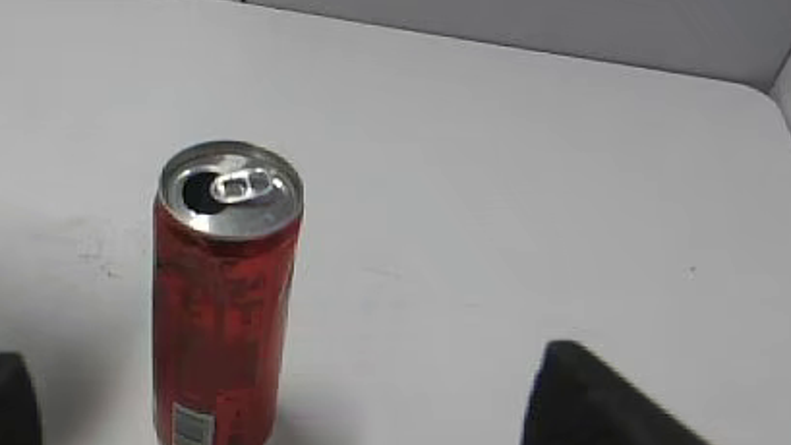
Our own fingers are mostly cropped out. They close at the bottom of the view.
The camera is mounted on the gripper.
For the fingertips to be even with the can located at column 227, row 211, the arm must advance 8.2 inches.
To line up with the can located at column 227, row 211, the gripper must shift left.
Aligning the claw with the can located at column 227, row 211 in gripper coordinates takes 0.7 inches to the left and 2.4 inches down.
